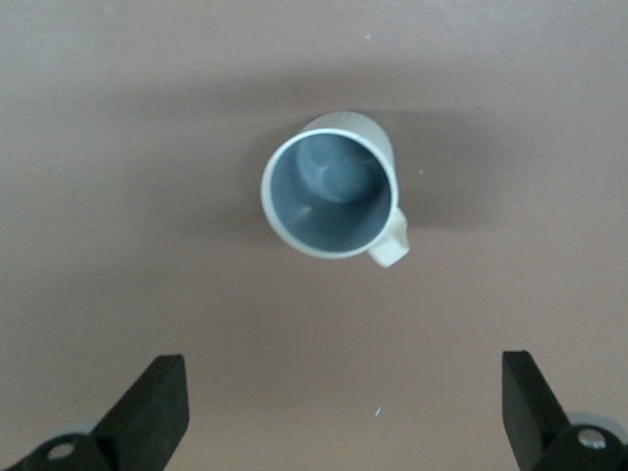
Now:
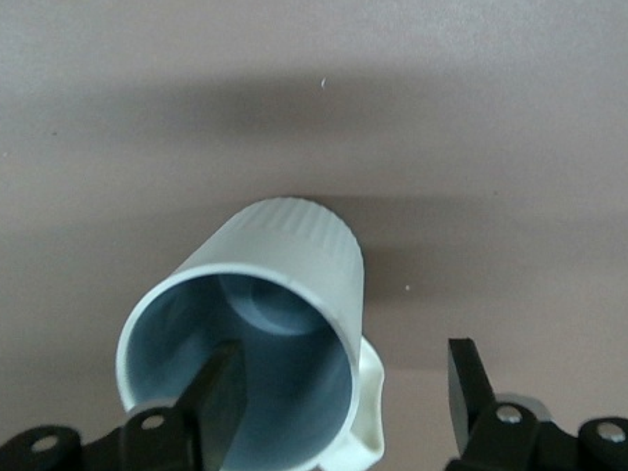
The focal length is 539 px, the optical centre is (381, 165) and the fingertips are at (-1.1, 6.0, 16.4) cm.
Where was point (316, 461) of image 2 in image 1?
[366, 247]
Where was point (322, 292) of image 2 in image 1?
[378, 147]
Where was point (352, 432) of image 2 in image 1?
[389, 234]
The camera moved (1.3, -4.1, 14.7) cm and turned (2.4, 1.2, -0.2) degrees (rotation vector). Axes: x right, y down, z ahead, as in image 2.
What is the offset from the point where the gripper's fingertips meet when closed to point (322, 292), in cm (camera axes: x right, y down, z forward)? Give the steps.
In image 1: (378, 147)
Lens distortion: small
With the camera's turn undone = (378, 147) rotated by (-2.4, -1.2, 0.2) degrees = (367, 170)
Parallax in y = 170 - 292 = -122 px
Pixels from centre = 170 - 165 = 5 px
Depth = (focal length * move down - pixels from centre * move ahead) / parallax = (539 * (-4.1) - 5 * 14.7) / (-122) = (-2209.9 - 73.5) / (-122) = -2283.4 / (-122) = 18.7 cm
Right of the camera = (x - centre x) * depth / focal length = (322 - 381) * 18.7 / 539 = -2.0 cm
Down from the camera = (y - centre y) * depth / focal length = (292 - 165) * 18.7 / 539 = 4.4 cm
From the fingertips = (right, down, depth) - fingertips = (-2.0, 4.4, 18.7) - (-1.1, 6.0, 16.4) = (-0.9, -1.6, 2.3) cm
If I closed now, would that point be between the fingertips? no
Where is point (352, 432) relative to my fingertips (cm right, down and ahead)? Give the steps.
In image 1: (389, 234)
Lens distortion: small
With the camera's turn undone = (389, 234) rotated by (-2.4, -1.2, 0.2) degrees = (377, 257)
Parallax in y = 257 - 432 = -175 px
Pixels from centre = 257 - 165 = 92 px
Depth = (focal length * move down - pixels from centre * move ahead) / parallax = (539 * (-4.1) - 92 * 14.7) / (-175) = (-2209.9 - 1352.4) / (-175) = -3562.3 / (-175) = 20.4 cm
Right of the camera = (x - centre x) * depth / focal length = (352 - 381) * 20.4 / 539 = -1.1 cm
Down from the camera = (y - centre y) * depth / focal length = (432 - 165) * 20.4 / 539 = 10.1 cm
From the fingertips = (right, down, depth) - fingertips = (-1.1, 10.1, 20.4) - (-1.1, 6.0, 16.4) = (0.0, 4.1, 4.0) cm
If I closed now, would that point be between the fingertips? no
